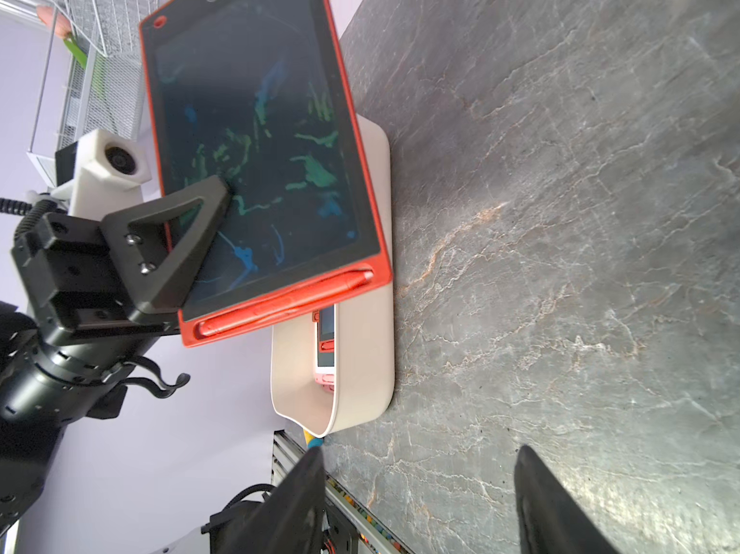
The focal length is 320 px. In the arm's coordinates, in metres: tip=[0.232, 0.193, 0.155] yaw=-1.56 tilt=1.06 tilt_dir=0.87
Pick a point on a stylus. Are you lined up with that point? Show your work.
Stylus: pixel (283, 306)
Where the gripper would land if it went straight down: (633, 403)
Offset right in the image ≈ -0.100 m
Offset up in the image ≈ 0.048 m
Image right, in the arm's axes = (cos(yaw), sin(yaw)) = (cos(-1.56), sin(-1.56)) = (0.011, -1.000)
Image up, in the arm's axes = (-sin(yaw), cos(yaw)) = (1.000, 0.011)
Move = offset right × image right + offset up × image up = -0.100 × (0.011, -1.000) + 0.048 × (1.000, 0.011) = (0.047, 0.101) m
Goal = tip + move = (0.232, 0.193) + (0.047, 0.101) = (0.279, 0.294) m
Length of the move = √(0.047² + 0.101²) = 0.111 m
Lined up (within 0.02 m)? 0.111 ≥ 0.02, so no
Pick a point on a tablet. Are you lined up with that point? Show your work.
Tablet: pixel (265, 150)
Where the gripper would land if it went straight down: (633, 403)
Offset right in the image ≈ -0.107 m
Offset up in the image ≈ 0.128 m
Image right, in the arm's axes = (cos(yaw), sin(yaw)) = (cos(-1.56), sin(-1.56)) = (0.011, -1.000)
Image up, in the arm's axes = (-sin(yaw), cos(yaw)) = (1.000, 0.011)
Move = offset right × image right + offset up × image up = -0.107 × (0.011, -1.000) + 0.128 × (1.000, 0.011) = (0.127, 0.108) m
Goal = tip + move = (0.232, 0.193) + (0.127, 0.108) = (0.359, 0.301) m
Length of the move = √(0.127² + 0.108²) = 0.167 m
Lined up (within 0.02 m)? 0.167 ≥ 0.02, so no
